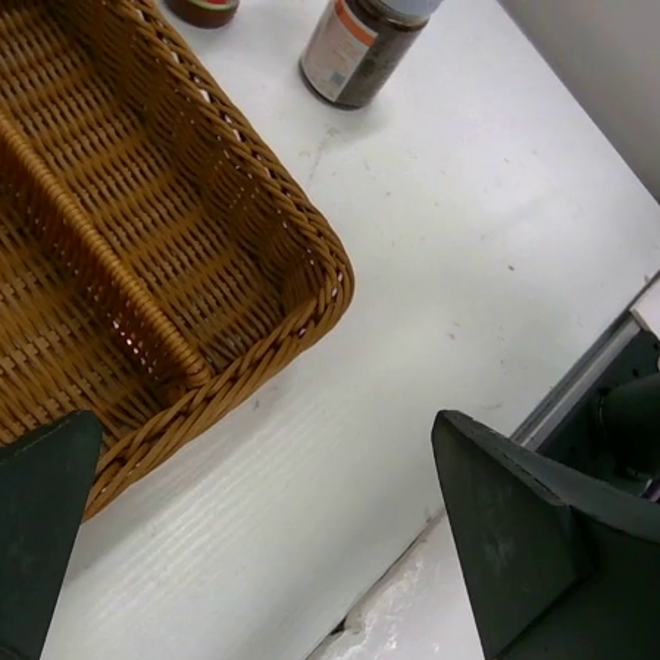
Looking at this frame, how far are the fingertips from the wicker basket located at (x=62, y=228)? Use m. Just the number. 0.159
Looking at this frame, how far are the fingertips from the dark-filled jar located at (x=362, y=37)? Use m. Just the number. 0.311
